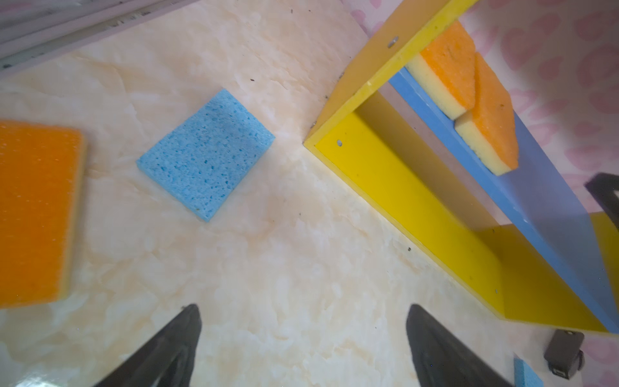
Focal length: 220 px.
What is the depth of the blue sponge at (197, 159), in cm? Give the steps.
True size ≈ 11.8 cm
Edge pixels: (170, 193), (242, 105)
Size in the image = √((242 - 170)² + (193 - 105)²) = 114 px
Distance = focal length · true size / size in the image = 220 · 11.8 / 114 = 22.8 cm
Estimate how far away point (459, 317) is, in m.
0.365
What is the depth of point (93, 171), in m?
0.178
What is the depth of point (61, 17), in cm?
22.2
